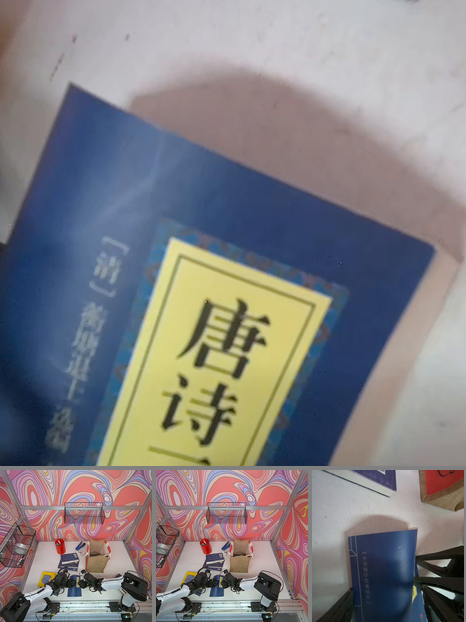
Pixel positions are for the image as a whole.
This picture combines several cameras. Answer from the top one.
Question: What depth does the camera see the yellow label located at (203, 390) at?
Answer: Looking through the camera, the yellow label located at (203, 390) is about 0.093 meters away.

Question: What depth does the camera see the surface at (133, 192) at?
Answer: Looking through the camera, the surface at (133, 192) is about 0.088 meters away.

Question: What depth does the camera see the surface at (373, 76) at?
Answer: Looking through the camera, the surface at (373, 76) is about 0.108 meters away.

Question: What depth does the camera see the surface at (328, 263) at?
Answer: Looking through the camera, the surface at (328, 263) is about 0.089 meters away.

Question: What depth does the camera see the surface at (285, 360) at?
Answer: Looking through the camera, the surface at (285, 360) is about 0.092 meters away.

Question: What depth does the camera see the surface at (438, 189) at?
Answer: Looking through the camera, the surface at (438, 189) is about 0.096 meters away.

